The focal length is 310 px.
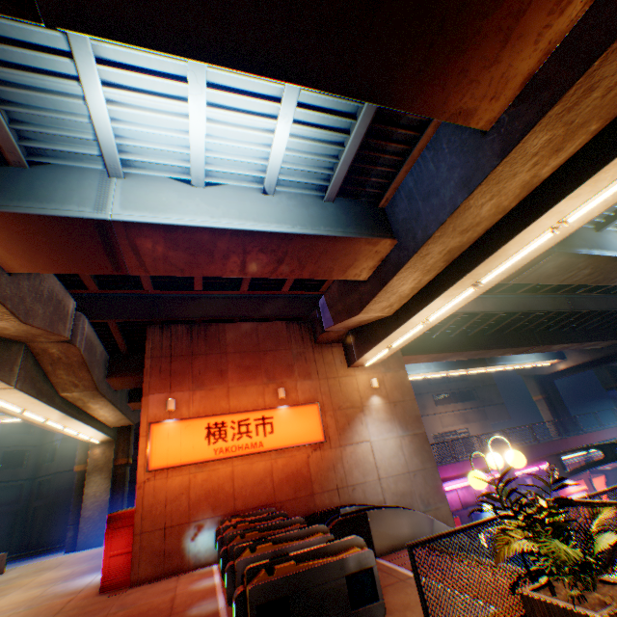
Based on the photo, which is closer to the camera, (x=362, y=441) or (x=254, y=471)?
(x=254, y=471)

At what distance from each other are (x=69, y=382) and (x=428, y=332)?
2067cm

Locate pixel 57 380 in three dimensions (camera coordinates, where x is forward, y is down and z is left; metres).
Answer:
(12.61, 2.94, 10.26)

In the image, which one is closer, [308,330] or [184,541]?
[184,541]

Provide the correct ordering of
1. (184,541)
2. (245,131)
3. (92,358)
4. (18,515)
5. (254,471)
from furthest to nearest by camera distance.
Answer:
(18,515)
(92,358)
(254,471)
(184,541)
(245,131)

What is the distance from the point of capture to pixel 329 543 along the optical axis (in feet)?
16.2

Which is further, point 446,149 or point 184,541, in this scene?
point 184,541

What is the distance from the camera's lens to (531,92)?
5262mm

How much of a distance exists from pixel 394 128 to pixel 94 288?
10.9 meters

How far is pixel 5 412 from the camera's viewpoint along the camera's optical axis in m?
14.2

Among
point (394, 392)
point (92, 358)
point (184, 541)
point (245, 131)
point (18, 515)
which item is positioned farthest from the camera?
point (18, 515)

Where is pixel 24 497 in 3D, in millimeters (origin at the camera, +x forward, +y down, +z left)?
(28984, 17798, 26675)

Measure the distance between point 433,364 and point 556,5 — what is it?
2642 centimetres

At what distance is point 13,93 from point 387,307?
1043cm

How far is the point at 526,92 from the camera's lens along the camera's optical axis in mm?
5336

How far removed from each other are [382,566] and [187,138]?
35.0 feet

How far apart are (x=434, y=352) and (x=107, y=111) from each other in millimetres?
21381

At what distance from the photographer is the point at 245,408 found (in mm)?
12852

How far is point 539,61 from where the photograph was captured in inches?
202

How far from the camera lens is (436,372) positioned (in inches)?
1101

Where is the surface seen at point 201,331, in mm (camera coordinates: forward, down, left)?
(13867, 1018, 4789)

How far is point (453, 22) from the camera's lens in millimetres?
4438

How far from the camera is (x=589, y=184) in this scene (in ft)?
19.3
